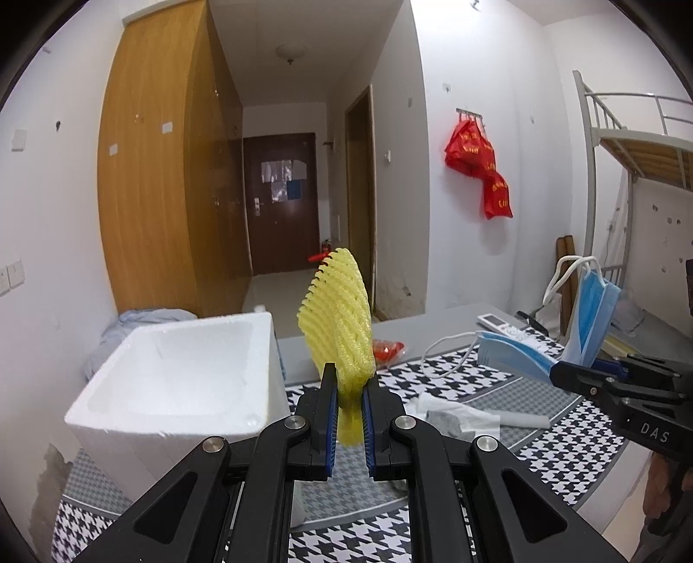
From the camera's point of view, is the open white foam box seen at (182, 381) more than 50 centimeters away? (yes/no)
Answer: no
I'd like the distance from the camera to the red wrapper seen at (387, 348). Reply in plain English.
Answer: Maybe 45 centimeters.
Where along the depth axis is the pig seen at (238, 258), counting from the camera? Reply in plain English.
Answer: I can't answer that: there isn't a pig in the photo.
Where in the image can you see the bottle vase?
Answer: I can't spot any bottle vase.
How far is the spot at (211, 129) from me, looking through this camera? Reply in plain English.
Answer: That's 145 centimeters.
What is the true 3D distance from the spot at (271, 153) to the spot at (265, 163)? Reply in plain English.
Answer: Around 16 centimeters, point to point.
